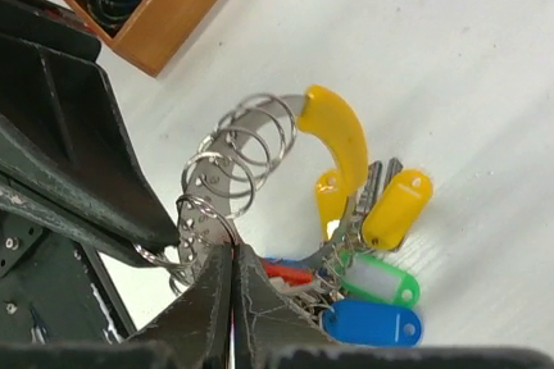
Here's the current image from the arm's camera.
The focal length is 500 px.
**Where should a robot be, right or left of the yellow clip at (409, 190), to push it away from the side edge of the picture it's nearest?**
right

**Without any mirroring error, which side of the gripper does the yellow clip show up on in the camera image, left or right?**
right

